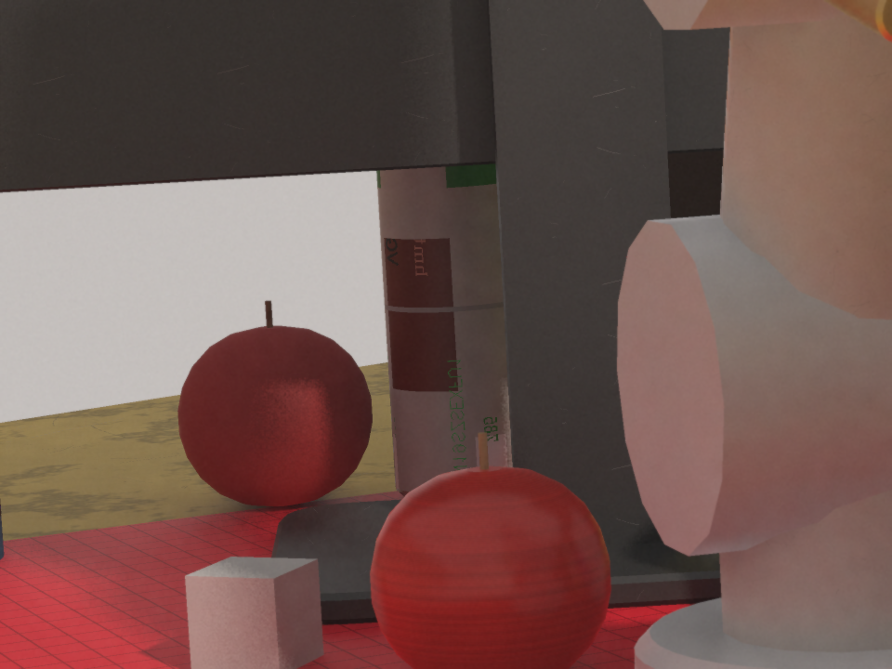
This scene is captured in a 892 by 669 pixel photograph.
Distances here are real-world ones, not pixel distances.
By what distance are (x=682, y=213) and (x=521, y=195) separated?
63.0 centimetres

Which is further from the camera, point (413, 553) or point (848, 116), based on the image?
point (413, 553)

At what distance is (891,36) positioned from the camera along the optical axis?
0.57m

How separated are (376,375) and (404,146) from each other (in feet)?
1.76

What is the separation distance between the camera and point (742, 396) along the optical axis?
0.73 metres

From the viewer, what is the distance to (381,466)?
1.30 meters

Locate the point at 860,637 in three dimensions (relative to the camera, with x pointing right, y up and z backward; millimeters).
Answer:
(99, -72, -757)

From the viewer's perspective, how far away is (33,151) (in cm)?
105.2

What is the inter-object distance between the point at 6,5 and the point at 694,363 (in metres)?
0.38

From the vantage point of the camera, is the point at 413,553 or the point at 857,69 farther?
the point at 413,553

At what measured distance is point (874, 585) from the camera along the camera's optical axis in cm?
75.6

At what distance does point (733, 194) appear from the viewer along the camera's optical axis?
0.75 metres

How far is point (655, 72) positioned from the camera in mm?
1026

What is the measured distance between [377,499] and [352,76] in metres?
0.22

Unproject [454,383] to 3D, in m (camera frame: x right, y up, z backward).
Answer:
(0.003, -0.018, -1.186)

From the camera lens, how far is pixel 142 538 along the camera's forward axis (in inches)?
45.82

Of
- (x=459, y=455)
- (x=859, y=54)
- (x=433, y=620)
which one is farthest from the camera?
(x=459, y=455)
